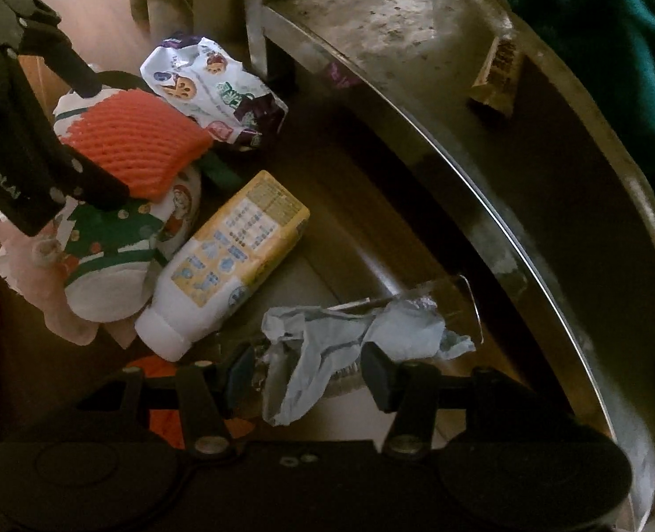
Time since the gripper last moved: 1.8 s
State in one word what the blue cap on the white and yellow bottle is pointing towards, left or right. White
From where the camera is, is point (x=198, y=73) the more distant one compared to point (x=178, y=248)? Yes
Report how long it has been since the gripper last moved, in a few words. 1.8 seconds
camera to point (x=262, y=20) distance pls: Around 0.175 m.
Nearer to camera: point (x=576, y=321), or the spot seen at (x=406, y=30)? Point (x=576, y=321).
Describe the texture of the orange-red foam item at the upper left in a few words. Net-like mesh
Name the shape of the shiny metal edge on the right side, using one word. Curved
